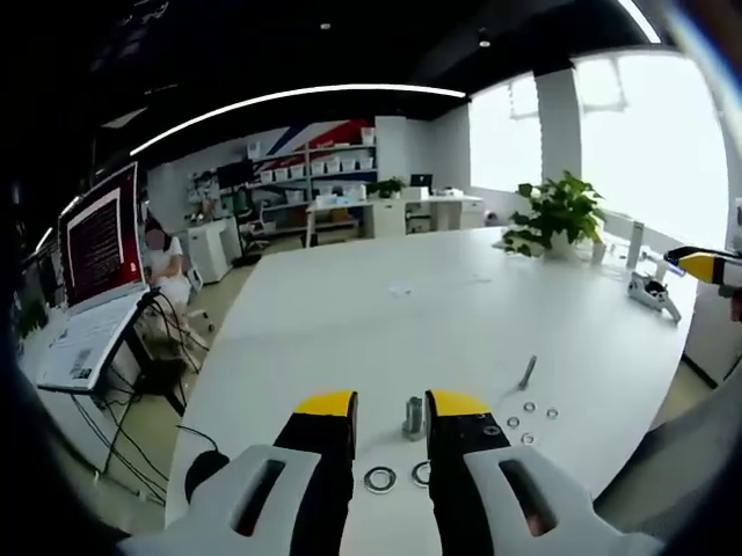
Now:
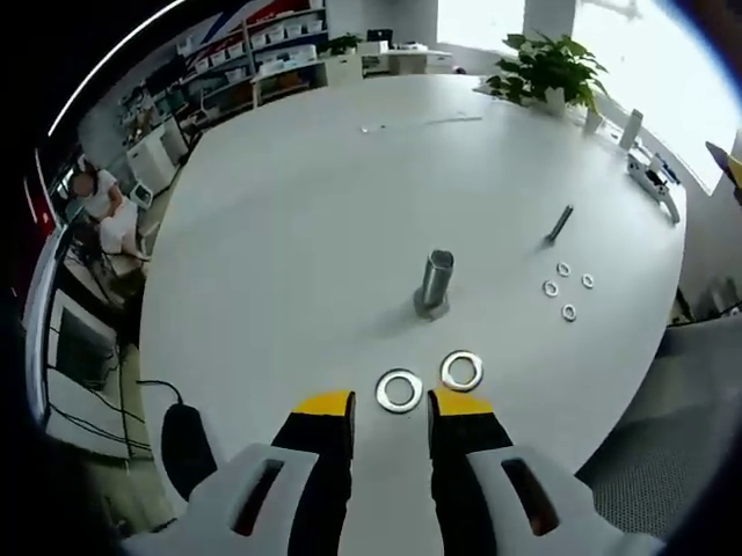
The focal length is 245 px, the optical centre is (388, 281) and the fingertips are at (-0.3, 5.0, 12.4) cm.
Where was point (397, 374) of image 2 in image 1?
[381, 470]
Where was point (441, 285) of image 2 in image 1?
[415, 417]
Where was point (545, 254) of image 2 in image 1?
[515, 396]
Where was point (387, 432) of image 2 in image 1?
[373, 507]
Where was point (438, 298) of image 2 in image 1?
[415, 426]
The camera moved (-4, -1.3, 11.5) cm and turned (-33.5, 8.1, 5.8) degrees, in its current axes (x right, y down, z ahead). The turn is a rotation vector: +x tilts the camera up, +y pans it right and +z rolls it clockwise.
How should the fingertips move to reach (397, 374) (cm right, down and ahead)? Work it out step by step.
Same point in image 1: (381, 470)
Lens distortion: too large to triangulate
Depth by eye ≈ 18.8 cm
Right of the camera ≈ 0.7 cm
Down from the camera ≈ 7.5 cm
Offset = (right, down, depth) - fingertips = (0.7, 7.5, 18.8) - (-0.3, 5.0, 12.4) = (1.0, 2.5, 6.4) cm
Between the fingers? no
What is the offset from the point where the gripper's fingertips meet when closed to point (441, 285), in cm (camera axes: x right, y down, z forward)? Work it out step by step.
Same point in image 1: (415, 417)
Lens distortion: too large to triangulate
Depth by eye ≈ 17.6 cm
Right of the camera = (x - centre x) × depth / focal length = (441 - 388) × 17.6 / 245 = 3.8 cm
Down from the camera = (y - centre y) × depth / focal length = (285 - 281) × 17.6 / 245 = 0.3 cm
Offset = (right, down, depth) - fingertips = (3.8, 0.3, 17.6) - (-0.3, 5.0, 12.4) = (4.1, -4.7, 5.2) cm
Between the fingers? no
